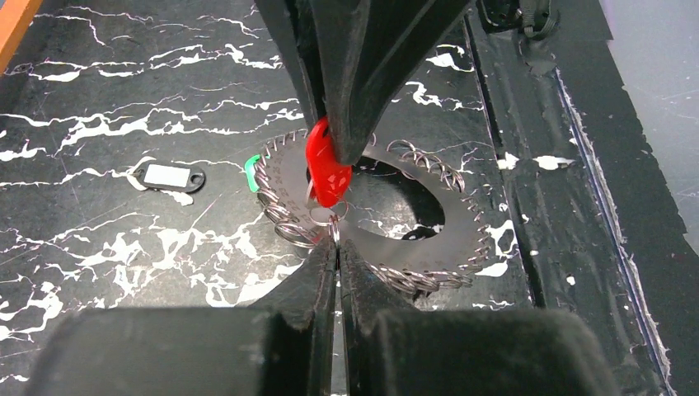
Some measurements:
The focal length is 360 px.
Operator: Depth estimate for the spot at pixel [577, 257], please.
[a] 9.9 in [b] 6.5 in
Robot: a
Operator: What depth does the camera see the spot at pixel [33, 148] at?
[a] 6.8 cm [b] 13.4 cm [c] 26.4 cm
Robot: c
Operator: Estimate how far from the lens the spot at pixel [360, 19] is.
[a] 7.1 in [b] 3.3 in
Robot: b
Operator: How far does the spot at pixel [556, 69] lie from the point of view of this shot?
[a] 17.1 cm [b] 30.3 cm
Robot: b
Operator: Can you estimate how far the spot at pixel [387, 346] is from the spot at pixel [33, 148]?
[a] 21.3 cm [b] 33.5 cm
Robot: b
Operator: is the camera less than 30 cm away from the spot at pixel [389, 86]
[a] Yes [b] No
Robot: a
